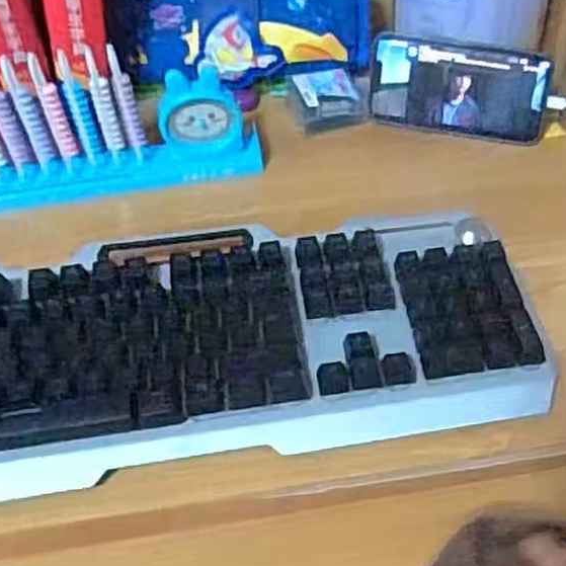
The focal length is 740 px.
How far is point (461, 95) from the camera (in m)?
0.607
